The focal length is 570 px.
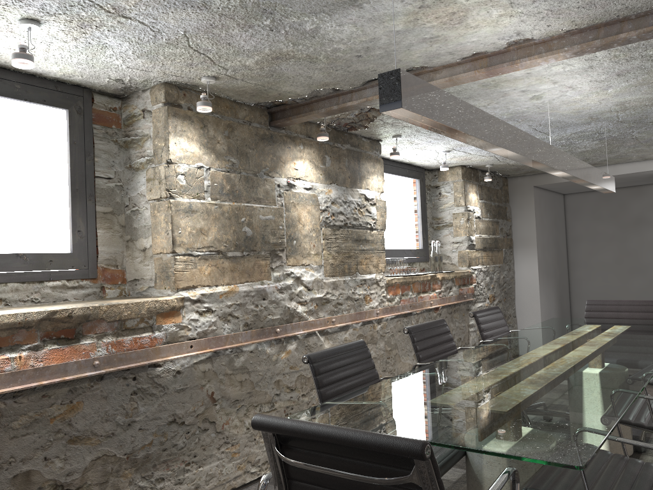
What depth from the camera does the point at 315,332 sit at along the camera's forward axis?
3661 millimetres

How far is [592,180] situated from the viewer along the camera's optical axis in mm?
3513

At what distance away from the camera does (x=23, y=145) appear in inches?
104

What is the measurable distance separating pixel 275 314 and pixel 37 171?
1476 millimetres

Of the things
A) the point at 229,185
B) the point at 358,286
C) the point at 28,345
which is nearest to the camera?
the point at 28,345

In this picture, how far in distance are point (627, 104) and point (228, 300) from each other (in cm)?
283

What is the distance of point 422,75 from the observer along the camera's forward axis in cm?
287

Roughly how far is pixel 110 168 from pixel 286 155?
1.06 meters

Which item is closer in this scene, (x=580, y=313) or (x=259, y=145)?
(x=259, y=145)

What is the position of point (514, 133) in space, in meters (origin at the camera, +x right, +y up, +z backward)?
(0.78, 0.46, -2.35)

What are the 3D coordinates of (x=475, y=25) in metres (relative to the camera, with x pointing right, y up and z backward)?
(0.61, 0.90, -2.32)

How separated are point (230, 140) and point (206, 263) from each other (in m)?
0.71

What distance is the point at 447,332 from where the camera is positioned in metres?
3.41

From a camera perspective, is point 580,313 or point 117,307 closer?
point 117,307

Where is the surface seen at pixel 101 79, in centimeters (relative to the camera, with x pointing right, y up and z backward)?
(-110, 81, -276)

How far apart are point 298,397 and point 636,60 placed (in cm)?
262

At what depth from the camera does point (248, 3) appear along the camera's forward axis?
204cm

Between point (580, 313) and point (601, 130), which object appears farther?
point (580, 313)

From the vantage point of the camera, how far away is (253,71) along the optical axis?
9.02 ft

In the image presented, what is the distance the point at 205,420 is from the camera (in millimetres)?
2901

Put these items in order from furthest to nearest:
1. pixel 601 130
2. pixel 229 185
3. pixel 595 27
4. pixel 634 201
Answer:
pixel 634 201 > pixel 601 130 > pixel 229 185 > pixel 595 27

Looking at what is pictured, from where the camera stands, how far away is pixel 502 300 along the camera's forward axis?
6.45 metres

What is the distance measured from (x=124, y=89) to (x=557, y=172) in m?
2.32
